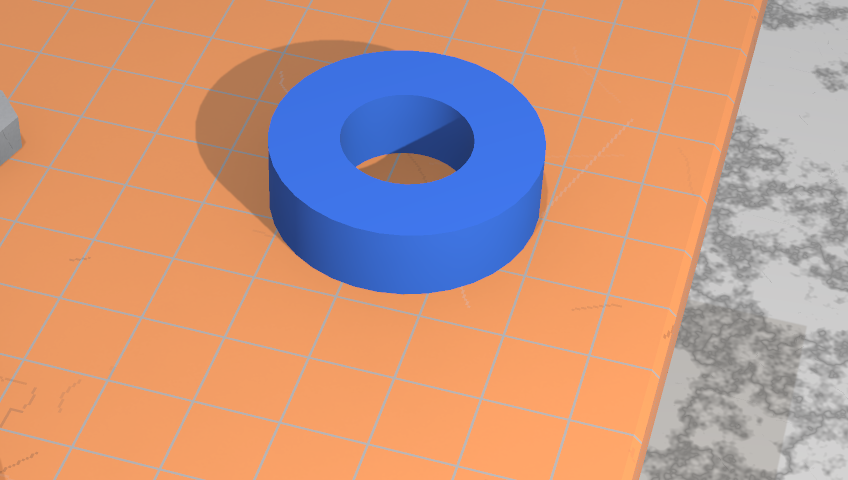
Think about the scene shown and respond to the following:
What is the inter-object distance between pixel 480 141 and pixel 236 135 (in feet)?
0.217

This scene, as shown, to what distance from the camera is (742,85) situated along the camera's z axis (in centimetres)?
55.3

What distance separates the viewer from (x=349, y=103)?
488 millimetres

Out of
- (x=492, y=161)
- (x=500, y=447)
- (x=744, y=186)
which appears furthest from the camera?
(x=744, y=186)

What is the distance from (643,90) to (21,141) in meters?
0.159

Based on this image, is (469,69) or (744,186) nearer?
(469,69)

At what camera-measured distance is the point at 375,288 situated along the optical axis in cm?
46.9

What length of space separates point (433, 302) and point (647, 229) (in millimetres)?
58

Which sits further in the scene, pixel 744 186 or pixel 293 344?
pixel 744 186

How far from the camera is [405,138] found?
50.1 cm

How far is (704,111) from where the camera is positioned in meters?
0.520

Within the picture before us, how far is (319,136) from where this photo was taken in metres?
0.479

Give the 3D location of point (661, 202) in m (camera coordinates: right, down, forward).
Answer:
(0.058, -0.009, 0.495)

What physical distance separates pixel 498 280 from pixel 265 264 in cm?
5.5

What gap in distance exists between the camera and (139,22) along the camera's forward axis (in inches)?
21.15

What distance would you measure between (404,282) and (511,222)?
2.8 centimetres

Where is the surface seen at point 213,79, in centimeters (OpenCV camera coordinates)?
(-5.4, -4.1, 52.2)

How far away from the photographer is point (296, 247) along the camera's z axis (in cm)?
47.5

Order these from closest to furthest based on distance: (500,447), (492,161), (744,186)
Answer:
(500,447) → (492,161) → (744,186)

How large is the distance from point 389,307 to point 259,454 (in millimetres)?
52

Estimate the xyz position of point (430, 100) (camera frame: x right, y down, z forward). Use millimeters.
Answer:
(2, -34, 491)

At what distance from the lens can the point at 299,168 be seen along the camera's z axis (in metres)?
0.470

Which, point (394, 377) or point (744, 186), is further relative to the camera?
point (744, 186)
